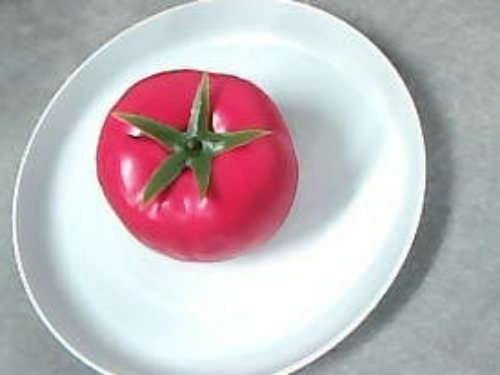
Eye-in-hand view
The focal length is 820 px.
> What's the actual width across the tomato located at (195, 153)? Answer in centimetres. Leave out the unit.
8.0
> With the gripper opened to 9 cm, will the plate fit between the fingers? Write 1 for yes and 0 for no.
0
